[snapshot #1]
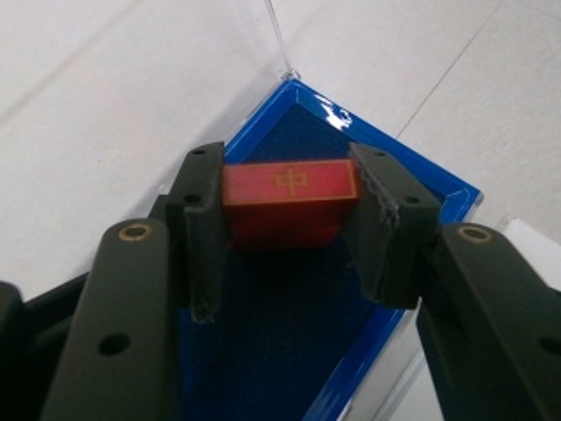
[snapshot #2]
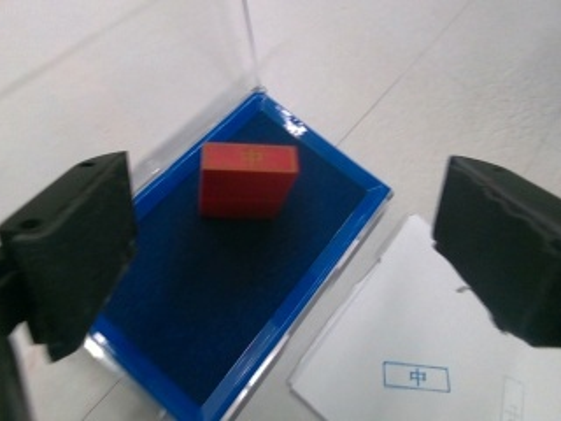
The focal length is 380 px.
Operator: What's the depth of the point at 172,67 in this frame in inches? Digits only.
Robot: 8.2
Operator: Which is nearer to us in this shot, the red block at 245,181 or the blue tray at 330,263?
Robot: red block
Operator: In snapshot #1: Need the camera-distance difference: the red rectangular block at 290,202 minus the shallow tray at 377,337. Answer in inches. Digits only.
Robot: -0.8
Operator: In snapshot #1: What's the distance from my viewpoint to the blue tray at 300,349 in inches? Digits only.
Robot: 4.6
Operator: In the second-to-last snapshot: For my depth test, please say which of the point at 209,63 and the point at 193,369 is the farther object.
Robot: point at 209,63
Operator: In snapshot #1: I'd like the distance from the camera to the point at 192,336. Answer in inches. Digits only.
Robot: 4.6
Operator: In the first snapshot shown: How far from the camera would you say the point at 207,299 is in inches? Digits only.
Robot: 3.4
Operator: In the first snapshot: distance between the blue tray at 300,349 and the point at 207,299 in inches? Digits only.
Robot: 1.7
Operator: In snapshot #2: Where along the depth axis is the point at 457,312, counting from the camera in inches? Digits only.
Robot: 7.1
